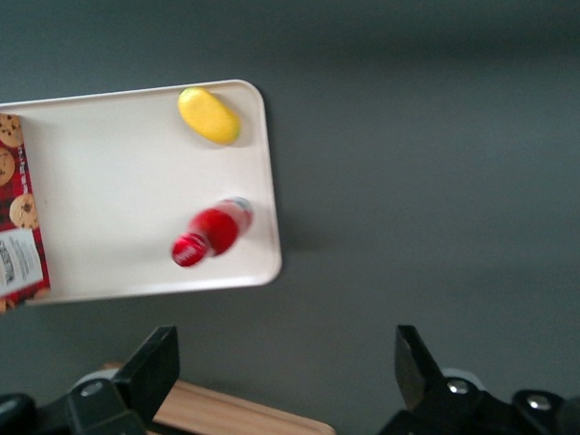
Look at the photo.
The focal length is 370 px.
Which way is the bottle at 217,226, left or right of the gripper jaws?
left

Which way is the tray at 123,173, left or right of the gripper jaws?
left

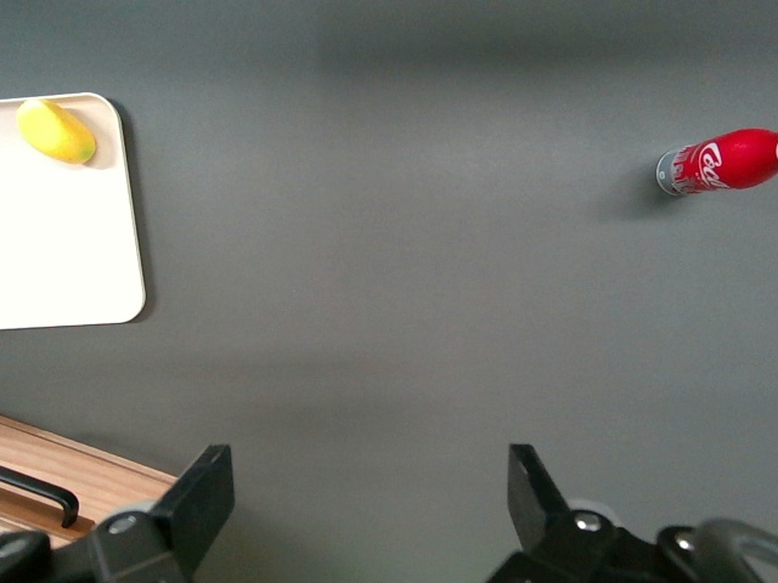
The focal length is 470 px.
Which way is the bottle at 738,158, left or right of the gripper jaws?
right

